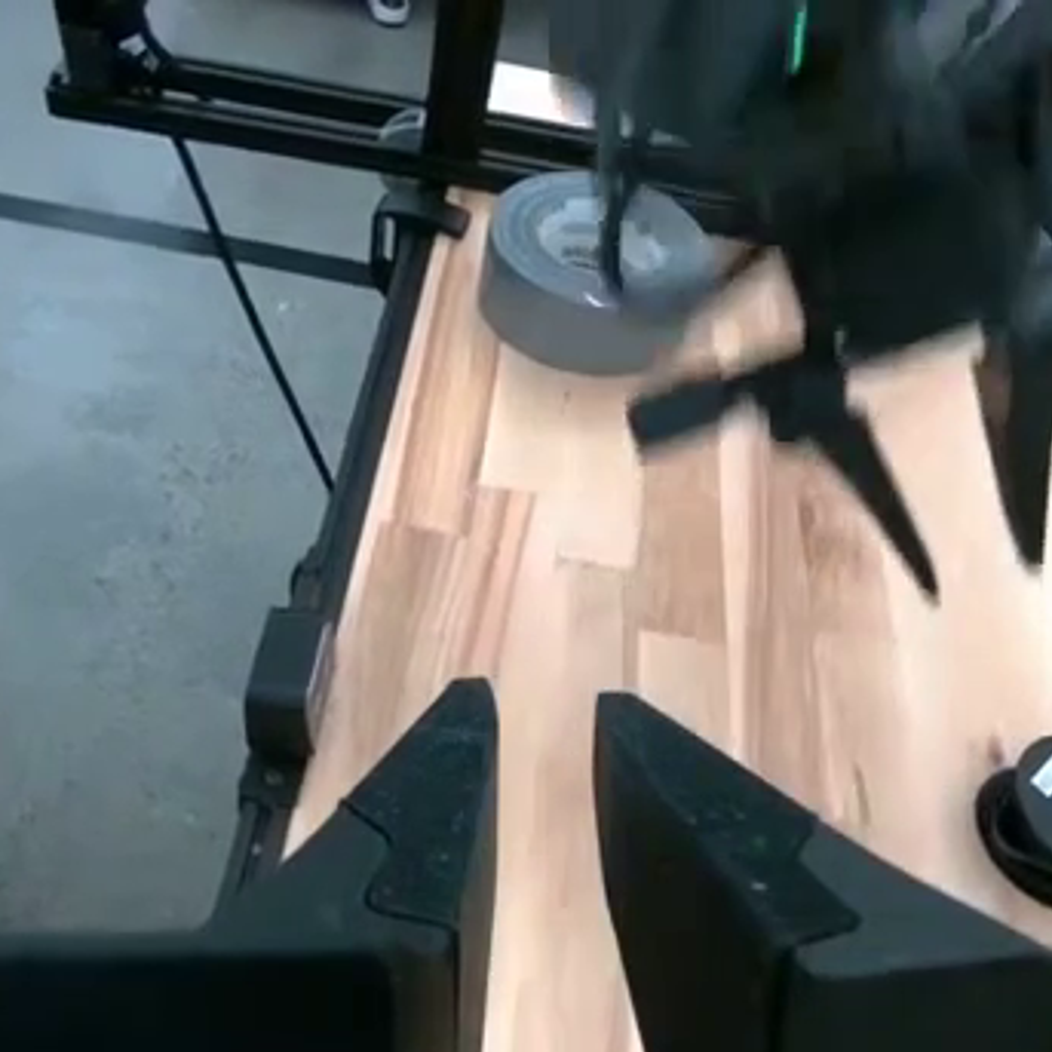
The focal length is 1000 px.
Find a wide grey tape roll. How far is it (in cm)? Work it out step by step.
Pixel: (550, 308)
Edges: (487, 249), (699, 302)
Apparent size = √((699 - 487)² + (302 - 249)²) = 219 px
Physical size ≈ 12.5 cm
Depth = focal length × physical size / apparent size = 1000 × 12.5 / 219 = 57.1 cm
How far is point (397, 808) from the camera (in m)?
0.075
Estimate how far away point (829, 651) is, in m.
0.487
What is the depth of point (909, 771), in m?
0.451
